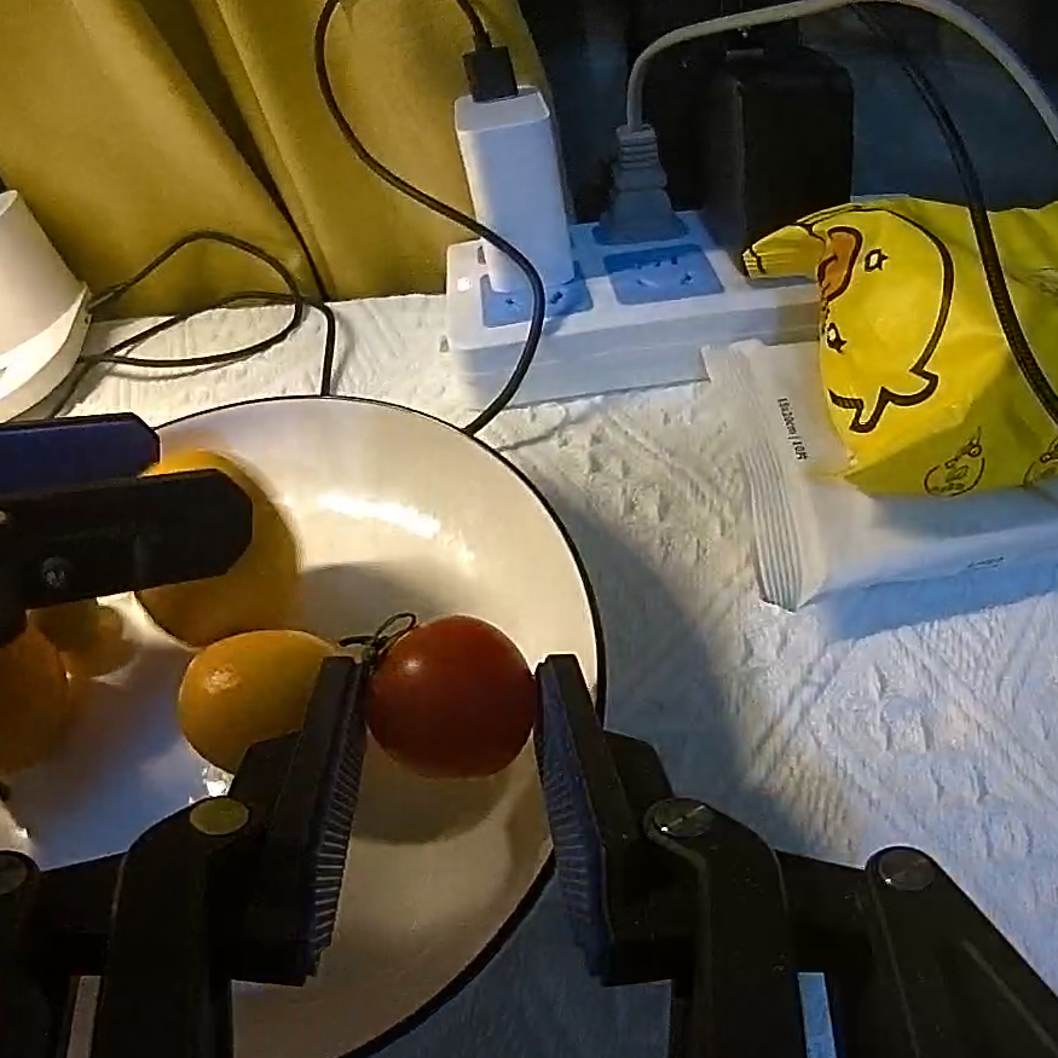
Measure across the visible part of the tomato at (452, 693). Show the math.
Physical span ≈ 2.6 cm
Edges: (452, 617), (452, 776)
Span in the image = 776 − 617 = 159 px
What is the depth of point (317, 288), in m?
0.318
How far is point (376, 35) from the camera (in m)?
0.213
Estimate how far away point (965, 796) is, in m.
0.117
